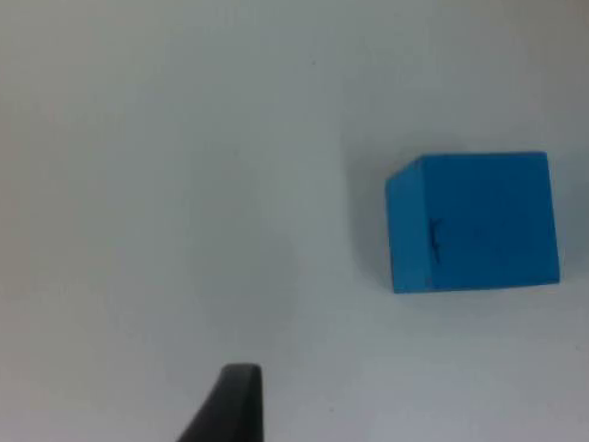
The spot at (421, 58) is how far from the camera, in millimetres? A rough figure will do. 329
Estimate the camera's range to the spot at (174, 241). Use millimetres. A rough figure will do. 300
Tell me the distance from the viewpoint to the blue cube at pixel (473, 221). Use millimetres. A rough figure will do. 269
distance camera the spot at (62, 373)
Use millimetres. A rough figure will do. 285
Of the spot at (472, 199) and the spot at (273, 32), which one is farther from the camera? spot at (273, 32)
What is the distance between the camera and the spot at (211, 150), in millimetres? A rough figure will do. 308
